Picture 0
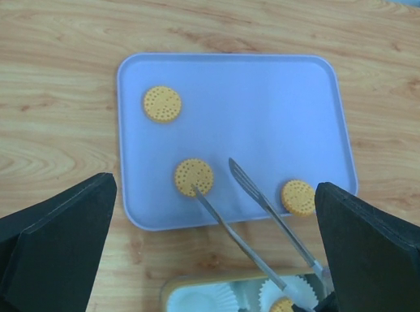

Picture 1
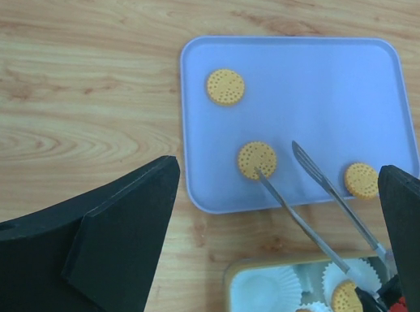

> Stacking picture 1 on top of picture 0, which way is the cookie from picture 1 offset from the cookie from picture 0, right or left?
right
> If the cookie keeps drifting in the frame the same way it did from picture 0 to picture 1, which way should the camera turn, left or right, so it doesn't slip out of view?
right
